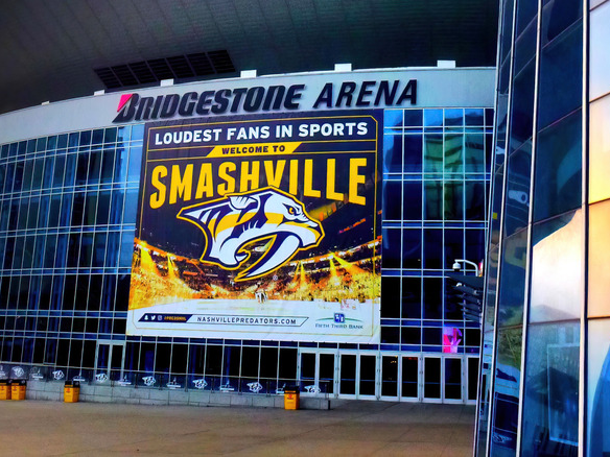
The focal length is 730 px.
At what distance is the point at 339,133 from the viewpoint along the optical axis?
3767 centimetres

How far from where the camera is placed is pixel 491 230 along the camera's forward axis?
16917 mm

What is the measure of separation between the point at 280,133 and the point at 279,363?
11996 millimetres

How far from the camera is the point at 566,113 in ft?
38.7

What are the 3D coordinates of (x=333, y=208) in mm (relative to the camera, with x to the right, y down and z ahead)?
(1445, -1028, 36787)

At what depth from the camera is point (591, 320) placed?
9.99 m

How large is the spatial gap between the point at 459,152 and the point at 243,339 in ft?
47.2

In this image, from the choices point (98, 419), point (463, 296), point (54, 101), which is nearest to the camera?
point (98, 419)

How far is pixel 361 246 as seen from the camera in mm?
36364

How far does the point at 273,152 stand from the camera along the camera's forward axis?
1506 inches

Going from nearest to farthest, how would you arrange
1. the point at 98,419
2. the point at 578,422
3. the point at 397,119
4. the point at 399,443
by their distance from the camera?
the point at 578,422 < the point at 399,443 < the point at 98,419 < the point at 397,119

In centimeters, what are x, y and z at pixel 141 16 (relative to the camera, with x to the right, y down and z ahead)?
(-961, -1249, 4249)

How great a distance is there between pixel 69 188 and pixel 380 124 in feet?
60.9

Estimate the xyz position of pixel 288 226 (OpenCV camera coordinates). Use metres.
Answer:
(-0.83, -0.08, 37.09)

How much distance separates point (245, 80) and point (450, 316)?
54.3 ft

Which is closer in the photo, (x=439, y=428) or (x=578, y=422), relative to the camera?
(x=578, y=422)

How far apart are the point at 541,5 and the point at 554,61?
175cm

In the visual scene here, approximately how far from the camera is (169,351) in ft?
124

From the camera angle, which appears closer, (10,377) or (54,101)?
(10,377)

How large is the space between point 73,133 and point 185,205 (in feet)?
30.7

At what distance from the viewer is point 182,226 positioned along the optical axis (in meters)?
38.8

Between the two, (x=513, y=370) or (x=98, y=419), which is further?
(x=98, y=419)

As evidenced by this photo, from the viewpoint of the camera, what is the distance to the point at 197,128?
3976 centimetres
